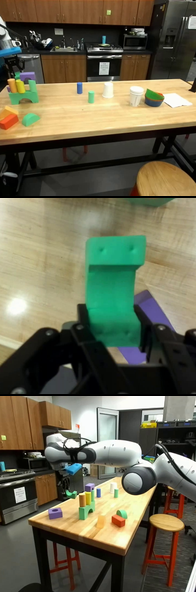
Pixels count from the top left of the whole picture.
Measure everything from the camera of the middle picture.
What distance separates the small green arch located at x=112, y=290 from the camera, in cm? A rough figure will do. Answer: 15 cm
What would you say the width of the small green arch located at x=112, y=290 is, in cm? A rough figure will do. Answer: 4 cm
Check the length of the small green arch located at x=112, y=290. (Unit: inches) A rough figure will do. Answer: 3 in
